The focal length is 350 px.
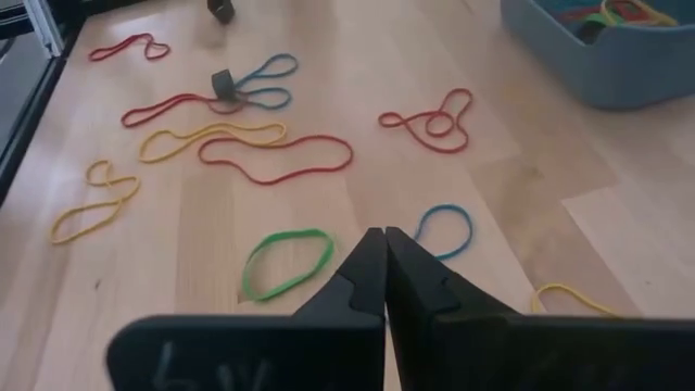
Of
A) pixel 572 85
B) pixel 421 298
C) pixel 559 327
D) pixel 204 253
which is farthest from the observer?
pixel 572 85

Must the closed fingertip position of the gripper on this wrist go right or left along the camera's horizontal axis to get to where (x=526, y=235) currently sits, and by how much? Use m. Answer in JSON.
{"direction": "right", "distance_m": 0.107}

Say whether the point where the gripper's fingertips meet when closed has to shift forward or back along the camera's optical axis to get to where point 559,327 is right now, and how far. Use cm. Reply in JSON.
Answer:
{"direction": "back", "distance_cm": 7.5}

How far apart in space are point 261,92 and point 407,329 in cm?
33.7

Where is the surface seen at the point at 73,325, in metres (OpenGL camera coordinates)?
(-0.192, -0.092, -0.245)

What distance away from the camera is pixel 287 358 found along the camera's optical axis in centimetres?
3.4

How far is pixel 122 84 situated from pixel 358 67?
0.29 m

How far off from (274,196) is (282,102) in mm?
116

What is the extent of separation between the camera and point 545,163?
0.854 feet

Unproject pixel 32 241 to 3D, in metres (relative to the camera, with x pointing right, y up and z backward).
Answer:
(-0.269, -0.040, -0.298)

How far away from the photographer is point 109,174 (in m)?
0.33

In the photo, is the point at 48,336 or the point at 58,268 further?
the point at 58,268

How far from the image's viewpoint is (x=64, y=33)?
522 millimetres

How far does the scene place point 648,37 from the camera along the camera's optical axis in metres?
0.22

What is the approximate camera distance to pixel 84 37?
1.697 feet

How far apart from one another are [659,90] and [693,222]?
10.2 cm

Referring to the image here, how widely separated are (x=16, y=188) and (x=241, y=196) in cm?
24.5

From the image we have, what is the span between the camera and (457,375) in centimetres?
5.3

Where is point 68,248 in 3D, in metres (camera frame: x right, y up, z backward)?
(-0.229, -0.044, -0.287)

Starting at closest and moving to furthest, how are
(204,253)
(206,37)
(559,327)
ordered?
(559,327), (204,253), (206,37)

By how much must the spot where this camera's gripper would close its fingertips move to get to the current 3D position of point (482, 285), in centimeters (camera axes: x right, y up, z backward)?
(7.3, -3.7, -10.7)

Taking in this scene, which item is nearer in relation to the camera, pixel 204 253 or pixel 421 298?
pixel 421 298

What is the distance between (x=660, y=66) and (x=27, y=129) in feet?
1.96

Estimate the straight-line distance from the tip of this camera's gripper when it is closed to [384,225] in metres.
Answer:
0.14

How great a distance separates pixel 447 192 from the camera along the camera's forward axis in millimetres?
260

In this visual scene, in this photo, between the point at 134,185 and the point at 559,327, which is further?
the point at 134,185

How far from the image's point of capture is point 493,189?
25.4 centimetres
